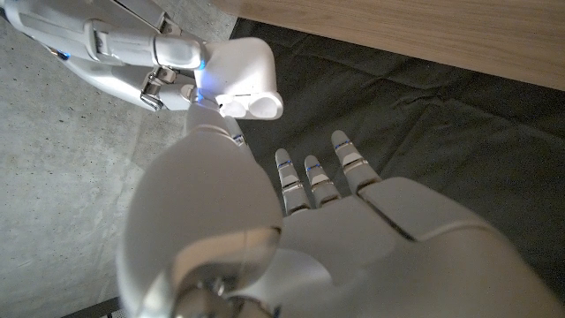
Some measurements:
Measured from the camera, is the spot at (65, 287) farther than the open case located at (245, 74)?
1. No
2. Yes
2. Yes
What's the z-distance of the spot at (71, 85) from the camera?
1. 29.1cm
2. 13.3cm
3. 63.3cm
3. 63.3cm
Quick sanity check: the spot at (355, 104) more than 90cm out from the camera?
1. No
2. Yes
1. No
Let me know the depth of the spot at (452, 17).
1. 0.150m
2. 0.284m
2. 0.284m
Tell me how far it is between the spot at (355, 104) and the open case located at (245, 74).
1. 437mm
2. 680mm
1. 437mm
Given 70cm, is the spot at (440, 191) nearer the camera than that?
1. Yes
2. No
1. Yes
